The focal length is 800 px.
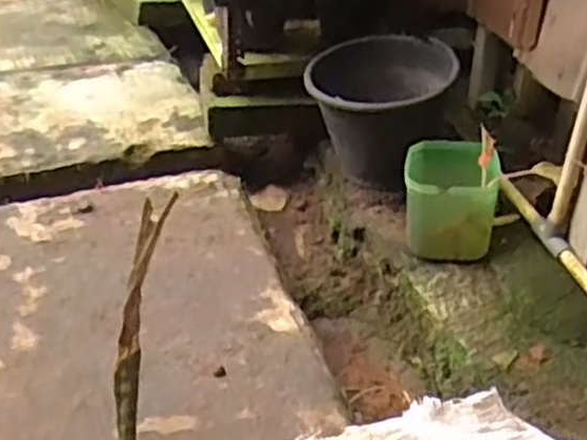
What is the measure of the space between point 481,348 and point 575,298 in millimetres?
167

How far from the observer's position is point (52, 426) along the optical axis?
3.489 feet

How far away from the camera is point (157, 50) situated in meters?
2.124

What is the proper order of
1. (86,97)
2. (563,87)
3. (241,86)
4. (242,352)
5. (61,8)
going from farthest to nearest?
(61,8) → (86,97) → (241,86) → (563,87) → (242,352)

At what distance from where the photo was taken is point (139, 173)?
1.690 metres

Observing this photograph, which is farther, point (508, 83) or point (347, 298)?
point (508, 83)

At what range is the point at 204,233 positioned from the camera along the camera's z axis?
1426mm

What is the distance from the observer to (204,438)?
3.396ft

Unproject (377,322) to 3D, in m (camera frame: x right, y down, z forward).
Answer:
(0.154, 0.188, 1.464)

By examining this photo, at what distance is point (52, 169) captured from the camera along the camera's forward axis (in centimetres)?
166.5

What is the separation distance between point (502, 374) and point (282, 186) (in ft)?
2.611

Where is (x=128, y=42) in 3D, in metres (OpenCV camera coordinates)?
(-0.440, -0.473, 2.151)

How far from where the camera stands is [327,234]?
5.238ft

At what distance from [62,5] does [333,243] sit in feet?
4.345

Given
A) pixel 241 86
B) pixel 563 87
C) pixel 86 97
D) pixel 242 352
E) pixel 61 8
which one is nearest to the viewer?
pixel 242 352

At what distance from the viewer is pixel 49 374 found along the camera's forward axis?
1.148 m

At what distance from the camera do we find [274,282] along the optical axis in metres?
1.306

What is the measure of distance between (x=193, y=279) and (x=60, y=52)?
1040 mm

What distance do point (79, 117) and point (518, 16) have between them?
0.955 m

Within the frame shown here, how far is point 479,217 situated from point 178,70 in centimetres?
98.5

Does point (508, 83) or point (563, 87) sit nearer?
point (563, 87)

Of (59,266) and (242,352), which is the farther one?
(59,266)

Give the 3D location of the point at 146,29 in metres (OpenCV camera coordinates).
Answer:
(-0.401, -0.521, 2.197)
